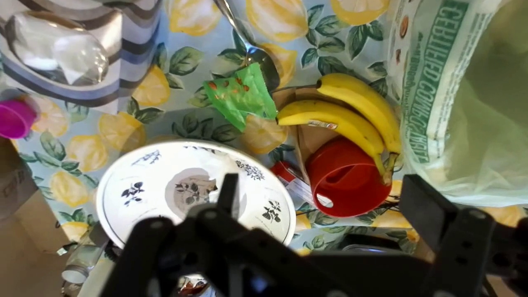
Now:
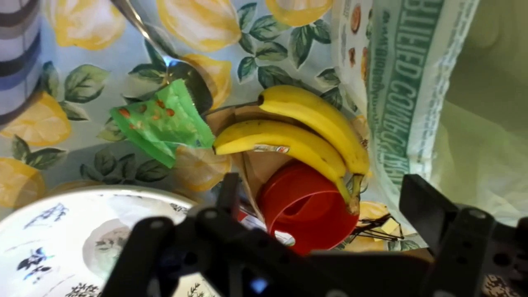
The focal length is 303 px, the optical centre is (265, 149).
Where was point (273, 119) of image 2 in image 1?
[327, 100]
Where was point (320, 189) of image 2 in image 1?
[359, 162]
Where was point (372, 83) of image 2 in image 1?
[406, 81]
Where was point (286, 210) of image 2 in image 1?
[328, 178]
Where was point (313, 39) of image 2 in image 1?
[368, 36]
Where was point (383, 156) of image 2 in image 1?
[409, 133]
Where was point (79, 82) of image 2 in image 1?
[181, 60]
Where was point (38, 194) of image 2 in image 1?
[140, 143]
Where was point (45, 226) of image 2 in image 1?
[143, 166]
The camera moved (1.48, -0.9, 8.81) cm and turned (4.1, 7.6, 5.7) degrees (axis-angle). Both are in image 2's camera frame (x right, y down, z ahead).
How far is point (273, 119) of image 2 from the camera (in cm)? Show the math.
Same point in image 1: (327, 100)
Lens distortion: small
With the camera's turn undone = (327, 100) rotated by (-4.1, -7.6, -5.7) degrees = (282, 119)
Disparity in x = 282 - 273 = 9 px, too small to triangulate
Depth ≈ 37.4 cm
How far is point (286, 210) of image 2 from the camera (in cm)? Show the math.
Same point in image 1: (328, 178)
Lens distortion: small
With the camera's turn undone = (328, 178) rotated by (-4.1, -7.6, -5.7) degrees = (291, 195)
Disparity in y = 195 - 210 = -15 px
Pixels from centre = 195 - 149 = 46 px
Depth = (focal length × move down - pixels from centre × move ahead) / disparity = (303 × (-0.9) - 46 × 8.81) / (-15) = (-272.7 - 405.26) / (-15) = -677.96 / (-15) = 45.2 cm
